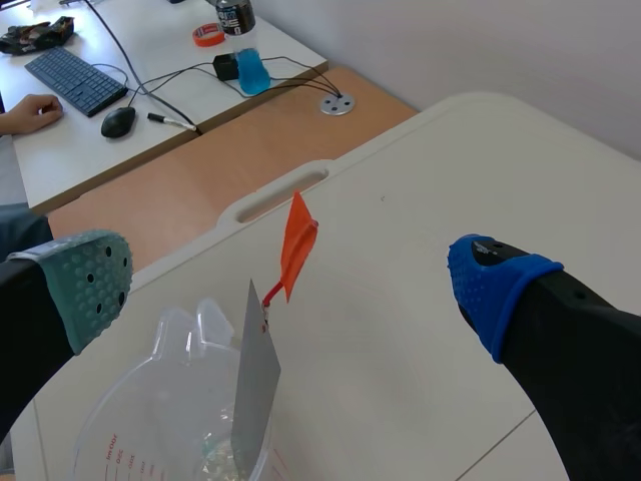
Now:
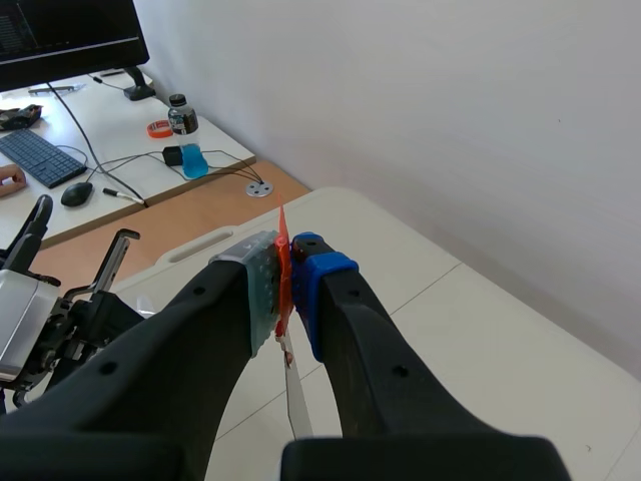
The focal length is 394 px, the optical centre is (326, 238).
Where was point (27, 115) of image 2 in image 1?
[58, 30]
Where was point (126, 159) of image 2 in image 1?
[171, 75]
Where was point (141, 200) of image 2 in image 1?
[193, 127]
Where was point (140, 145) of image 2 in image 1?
[186, 57]
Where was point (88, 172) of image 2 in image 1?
[130, 95]
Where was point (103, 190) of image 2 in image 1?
[148, 116]
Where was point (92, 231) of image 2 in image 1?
[140, 168]
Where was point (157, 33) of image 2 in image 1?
out of view
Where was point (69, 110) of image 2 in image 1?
[103, 21]
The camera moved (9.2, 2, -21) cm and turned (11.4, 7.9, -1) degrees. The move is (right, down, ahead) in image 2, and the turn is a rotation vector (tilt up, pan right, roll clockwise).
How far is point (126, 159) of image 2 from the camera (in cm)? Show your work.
Match in image 1: (171, 75)
Lens distortion: small
With the camera's turn undone = (171, 75) rotated by (-11.4, -7.9, 1) degrees = (119, 151)
Disparity in y = 151 − 159 = -8 px, too small to triangulate
Estimated depth ≈ 116.7 cm
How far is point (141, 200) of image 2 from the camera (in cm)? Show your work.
Match in image 1: (193, 127)
Lens distortion: small
With the camera's turn undone = (193, 127) rotated by (-11.4, -7.9, 1) degrees = (137, 202)
Disparity in x = 137 − 141 = -4 px, too small to triangulate
Estimated depth ≈ 101.5 cm
